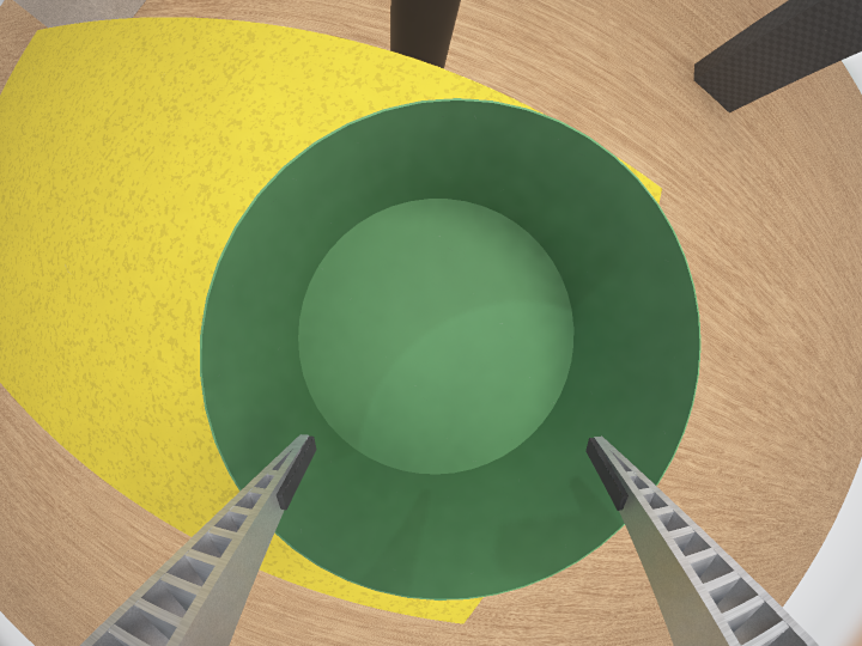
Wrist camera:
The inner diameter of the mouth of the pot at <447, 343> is 24.1 cm.
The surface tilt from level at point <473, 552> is 89°.
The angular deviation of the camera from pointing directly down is 7°.
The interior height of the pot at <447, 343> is 14.0 cm.
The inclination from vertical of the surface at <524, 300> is 90°.
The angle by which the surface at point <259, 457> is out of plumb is 1°.
